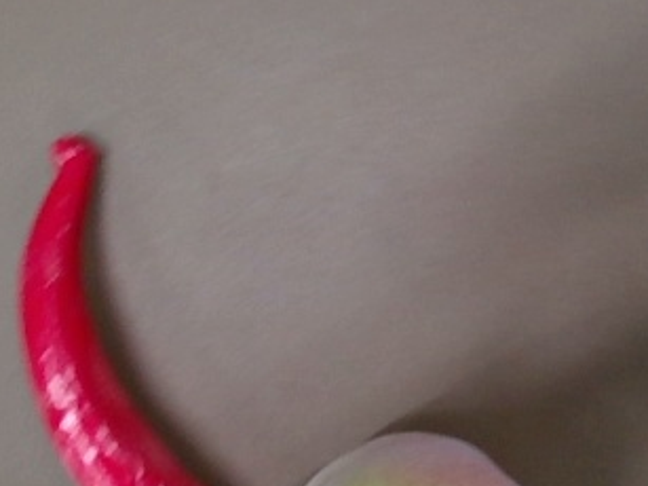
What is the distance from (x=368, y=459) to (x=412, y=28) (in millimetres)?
119

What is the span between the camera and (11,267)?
270mm

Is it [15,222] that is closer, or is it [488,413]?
[488,413]

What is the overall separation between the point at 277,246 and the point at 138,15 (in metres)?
0.08

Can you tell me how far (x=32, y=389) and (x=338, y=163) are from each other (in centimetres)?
11.6

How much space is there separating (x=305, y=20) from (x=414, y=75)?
35mm

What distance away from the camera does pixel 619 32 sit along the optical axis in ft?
0.72

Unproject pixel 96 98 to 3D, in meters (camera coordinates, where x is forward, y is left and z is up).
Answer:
(0.258, 0.068, 0.043)

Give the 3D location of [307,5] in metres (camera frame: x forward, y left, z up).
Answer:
(0.241, 0.004, 0.066)

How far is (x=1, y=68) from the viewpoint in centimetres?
26.4

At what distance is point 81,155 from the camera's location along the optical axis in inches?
10.06

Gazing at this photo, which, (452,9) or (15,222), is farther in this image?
(15,222)

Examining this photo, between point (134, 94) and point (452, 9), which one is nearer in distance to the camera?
point (452, 9)

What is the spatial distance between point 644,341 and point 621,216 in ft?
0.12

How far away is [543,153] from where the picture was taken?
22.9 cm

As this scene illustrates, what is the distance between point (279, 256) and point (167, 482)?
0.08 m

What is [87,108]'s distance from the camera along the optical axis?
259mm

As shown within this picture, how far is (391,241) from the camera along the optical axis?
0.24m

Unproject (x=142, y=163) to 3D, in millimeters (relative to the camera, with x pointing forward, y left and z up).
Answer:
(257, 54, 23)

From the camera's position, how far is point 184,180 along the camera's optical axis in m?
0.26

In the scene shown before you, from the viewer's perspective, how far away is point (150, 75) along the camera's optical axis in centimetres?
25.3
